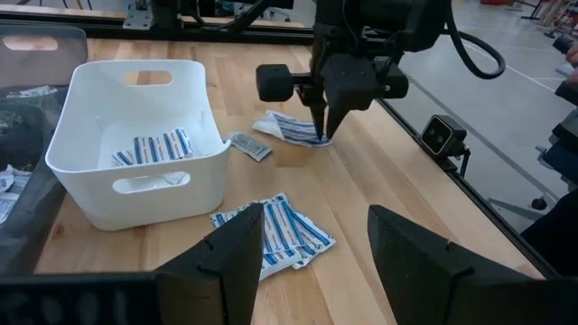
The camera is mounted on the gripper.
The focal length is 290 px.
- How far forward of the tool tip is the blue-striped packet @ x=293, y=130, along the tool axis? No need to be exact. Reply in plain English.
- The blue-striped packet @ x=293, y=130: 0.32 m.
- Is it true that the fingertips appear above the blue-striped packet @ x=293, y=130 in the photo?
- No.
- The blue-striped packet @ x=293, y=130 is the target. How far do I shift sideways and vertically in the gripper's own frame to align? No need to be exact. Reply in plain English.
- In the gripper's own frame, pointing the fingers straight at the blue-striped packet @ x=293, y=130 calls for a shift of 0.01 m left and 0.04 m down.
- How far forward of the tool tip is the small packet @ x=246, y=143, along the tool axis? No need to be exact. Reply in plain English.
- The small packet @ x=246, y=143: 0.28 m.
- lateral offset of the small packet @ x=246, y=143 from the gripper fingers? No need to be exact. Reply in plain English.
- 0.07 m left to line up with the small packet @ x=246, y=143.
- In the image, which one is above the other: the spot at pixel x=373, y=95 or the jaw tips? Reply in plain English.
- In the image, the spot at pixel x=373, y=95 is above the jaw tips.
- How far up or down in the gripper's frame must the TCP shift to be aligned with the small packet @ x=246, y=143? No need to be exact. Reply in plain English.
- The up/down move of the end effector in its own frame that lines it up with the small packet @ x=246, y=143 is 0.05 m down.
